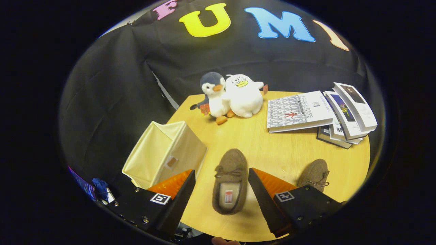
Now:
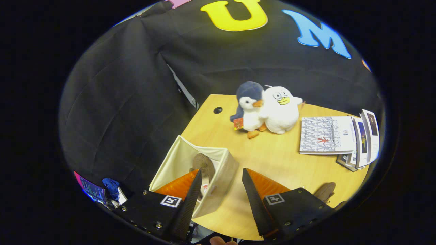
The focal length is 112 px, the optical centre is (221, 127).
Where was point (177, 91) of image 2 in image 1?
[161, 96]
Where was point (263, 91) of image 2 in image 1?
[222, 78]
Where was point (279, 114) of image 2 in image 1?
[239, 96]
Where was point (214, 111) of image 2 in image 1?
[190, 108]
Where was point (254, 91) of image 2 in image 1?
[213, 78]
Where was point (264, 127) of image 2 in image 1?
[231, 112]
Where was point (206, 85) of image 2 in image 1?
[185, 88]
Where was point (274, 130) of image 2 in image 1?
[240, 113]
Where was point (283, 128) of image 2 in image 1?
[248, 110]
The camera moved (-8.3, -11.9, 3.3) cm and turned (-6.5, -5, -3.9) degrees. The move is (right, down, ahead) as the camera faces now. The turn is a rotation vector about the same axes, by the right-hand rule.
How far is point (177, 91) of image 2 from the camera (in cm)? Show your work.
Same point in image 1: (161, 96)
Lens distortion: too large to triangulate
Depth ≈ 86.1 cm
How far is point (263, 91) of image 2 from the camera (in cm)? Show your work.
Same point in image 1: (222, 78)
Lens distortion: too large to triangulate
Depth ≈ 32.6 cm
